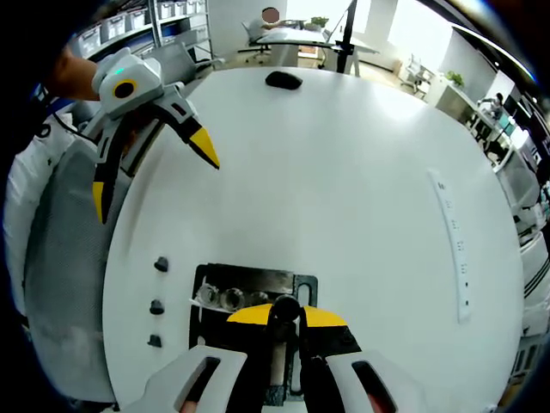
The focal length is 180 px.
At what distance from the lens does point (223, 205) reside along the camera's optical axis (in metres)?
0.22

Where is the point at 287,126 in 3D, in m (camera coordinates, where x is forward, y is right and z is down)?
(0.294, 0.007, -0.163)

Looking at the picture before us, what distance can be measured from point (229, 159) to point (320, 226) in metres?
0.17

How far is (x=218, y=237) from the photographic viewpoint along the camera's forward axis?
0.20 metres

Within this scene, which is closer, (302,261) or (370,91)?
(302,261)

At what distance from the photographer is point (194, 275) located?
7.25 inches

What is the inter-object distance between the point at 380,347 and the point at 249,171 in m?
0.29

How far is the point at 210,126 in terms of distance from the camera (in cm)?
29.2

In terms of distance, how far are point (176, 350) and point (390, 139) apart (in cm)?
49.5

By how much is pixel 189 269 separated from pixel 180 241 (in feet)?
0.13

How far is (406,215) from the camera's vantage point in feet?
0.76

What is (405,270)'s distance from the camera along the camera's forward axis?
0.20m

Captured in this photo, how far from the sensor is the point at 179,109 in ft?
0.49

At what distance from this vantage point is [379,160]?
273mm

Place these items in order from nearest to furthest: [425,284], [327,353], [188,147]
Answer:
[327,353], [425,284], [188,147]

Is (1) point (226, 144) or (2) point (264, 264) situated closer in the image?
(2) point (264, 264)

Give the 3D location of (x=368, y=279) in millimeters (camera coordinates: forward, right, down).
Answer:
(192, 100, 71)

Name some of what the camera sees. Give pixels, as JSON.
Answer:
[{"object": "stopper", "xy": [287, 308]}]
